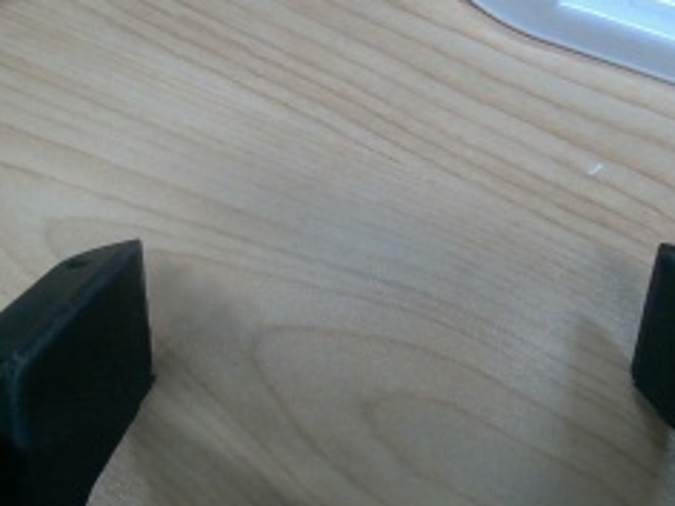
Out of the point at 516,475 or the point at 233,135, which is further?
the point at 233,135

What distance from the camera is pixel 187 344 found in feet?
0.34

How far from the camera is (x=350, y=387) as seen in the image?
0.10 metres

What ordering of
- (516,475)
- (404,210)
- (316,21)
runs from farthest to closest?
(316,21) → (404,210) → (516,475)

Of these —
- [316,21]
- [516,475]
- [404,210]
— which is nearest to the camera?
[516,475]

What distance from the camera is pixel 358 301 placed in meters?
0.11

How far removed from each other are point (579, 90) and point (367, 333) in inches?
2.74

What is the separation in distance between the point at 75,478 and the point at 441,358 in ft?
0.19

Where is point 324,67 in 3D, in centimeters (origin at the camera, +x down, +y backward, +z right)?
(-3.9, -13.1, -0.3)

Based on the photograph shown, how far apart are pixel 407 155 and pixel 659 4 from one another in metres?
0.06

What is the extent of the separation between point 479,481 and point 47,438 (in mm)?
61

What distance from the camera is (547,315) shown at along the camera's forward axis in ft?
0.35

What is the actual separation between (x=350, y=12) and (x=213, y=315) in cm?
7.6

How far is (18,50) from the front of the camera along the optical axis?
134mm

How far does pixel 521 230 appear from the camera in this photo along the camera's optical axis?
0.11m

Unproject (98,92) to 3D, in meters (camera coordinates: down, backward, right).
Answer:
(-0.033, -0.128, -0.050)

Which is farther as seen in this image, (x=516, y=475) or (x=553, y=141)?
(x=553, y=141)

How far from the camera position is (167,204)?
0.12m

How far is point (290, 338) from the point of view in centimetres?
10.4

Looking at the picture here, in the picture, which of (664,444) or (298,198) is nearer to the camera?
(664,444)

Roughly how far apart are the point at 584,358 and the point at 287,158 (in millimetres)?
64

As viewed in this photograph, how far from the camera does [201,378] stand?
0.10m

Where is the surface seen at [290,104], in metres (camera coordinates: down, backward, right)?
(-0.030, -0.127, -0.010)
